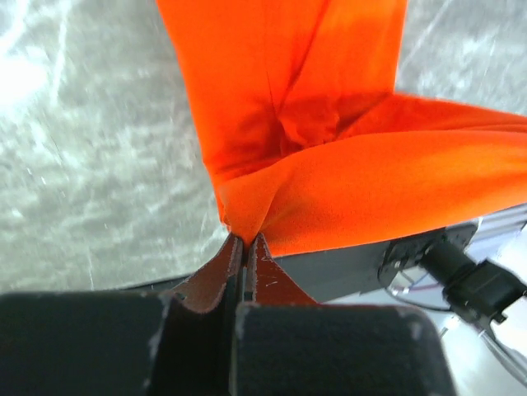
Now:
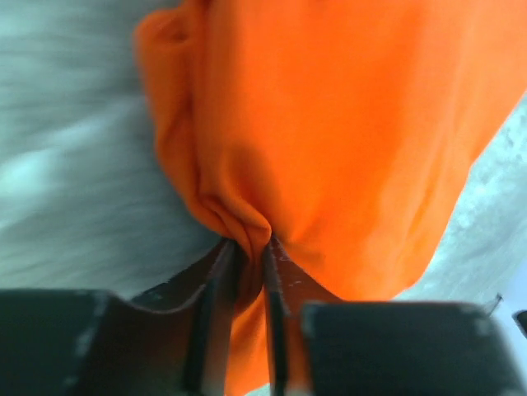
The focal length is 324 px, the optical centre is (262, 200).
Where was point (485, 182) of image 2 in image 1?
[475, 37]
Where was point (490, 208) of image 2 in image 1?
[490, 72]
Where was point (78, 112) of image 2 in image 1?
out of view
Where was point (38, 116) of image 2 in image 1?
out of view
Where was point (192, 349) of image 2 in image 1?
on the gripper
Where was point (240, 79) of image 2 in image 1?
out of view
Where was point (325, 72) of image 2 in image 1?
out of view
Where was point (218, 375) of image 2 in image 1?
on the gripper
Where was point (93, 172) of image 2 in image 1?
out of view
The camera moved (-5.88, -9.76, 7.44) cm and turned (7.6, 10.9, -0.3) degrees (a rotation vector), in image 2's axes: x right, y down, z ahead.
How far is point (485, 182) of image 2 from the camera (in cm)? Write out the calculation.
Same point in image 1: (475, 37)
Lens distortion: small
Corrected for the turn = (475, 37) rotated by (-7.6, -10.9, 0.3) degrees = (388, 101)
Disparity in x = 388 - 485 = -97 px
Pixels from centre = 388 - 262 = 126 px
Depth = (focal length * move right - pixels from centre * move ahead) / disparity = (324 * (-5.88) - 126 * 7.44) / (-97) = (-1905.12 - 937.44) / (-97) = -2842.56 / (-97) = 29.3 cm
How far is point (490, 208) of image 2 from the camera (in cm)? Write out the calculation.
Same point in image 1: (490, 72)
Lens distortion: small
Corrected for the turn = (490, 72) rotated by (-7.6, -10.9, 0.3) degrees = (402, 131)
Disparity in x = 402 - 490 = -88 px
Pixels from centre = 402 - 262 = 140 px
Depth = (focal length * move right - pixels from centre * move ahead) / disparity = (324 * (-5.88) - 140 * 7.44) / (-88) = (-1905.12 - 1041.6) / (-88) = -2946.72 / (-88) = 33.5 cm
